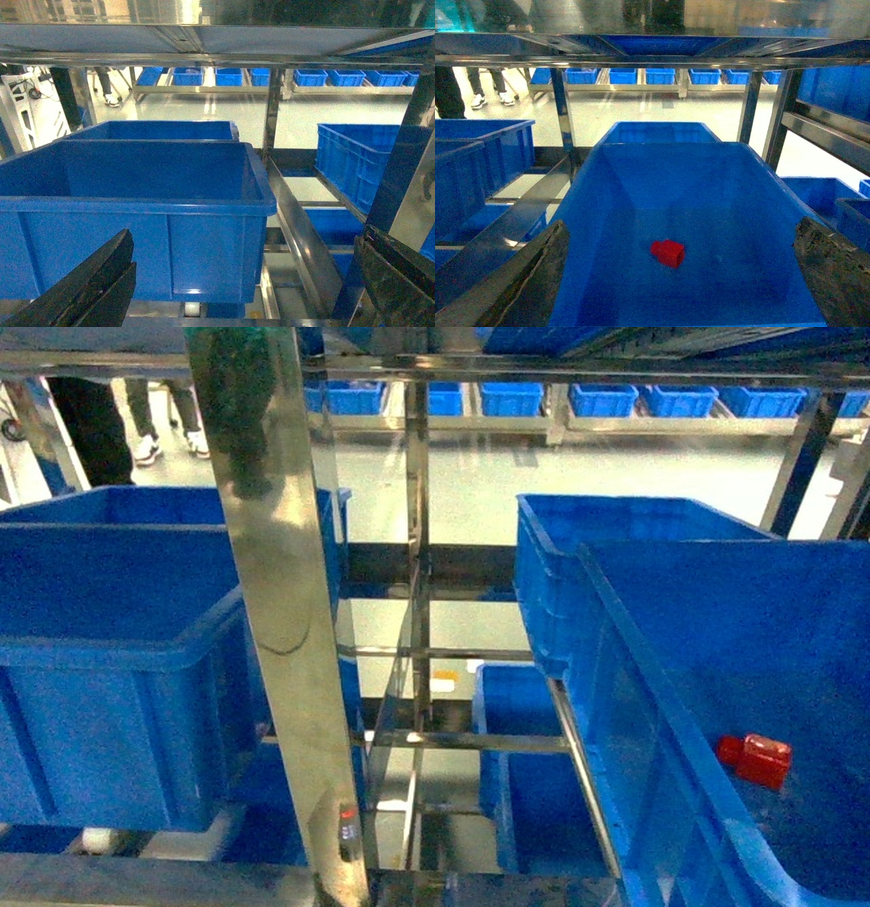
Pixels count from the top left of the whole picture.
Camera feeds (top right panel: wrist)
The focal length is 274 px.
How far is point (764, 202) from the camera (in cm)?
47.3
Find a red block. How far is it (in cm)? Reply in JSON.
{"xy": [668, 252], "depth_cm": 49.9}
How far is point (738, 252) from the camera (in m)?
0.523
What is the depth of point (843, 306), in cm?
7.8
